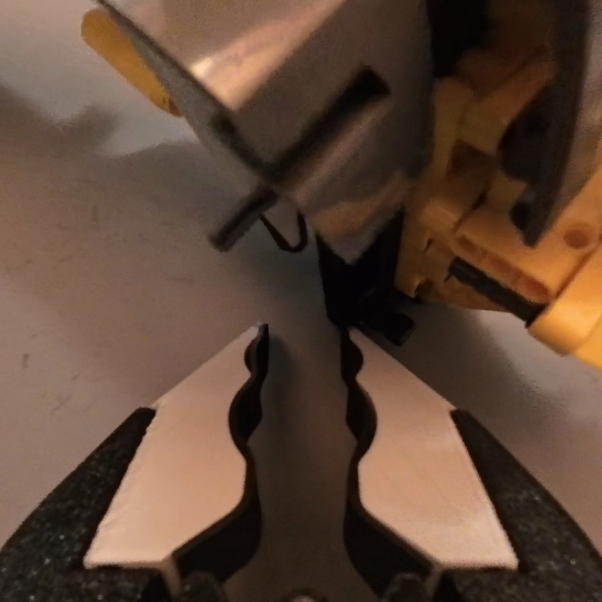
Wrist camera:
**Tell me the distance from the viewpoint to the point at [248, 371].**
105 millimetres

**i need the depth for the point at [323, 532]**
127 millimetres

**How far into the scene is the point at [16, 523], counting from the camera?**
144 millimetres

**How far away from the viewer does the point at [105, 445] sit?**
81 millimetres

**How far off is the point at [216, 371] from whoever took this picture?**
106 millimetres

**If I'm looking through this camera, how far away is the point at [450, 533]?**
60 millimetres

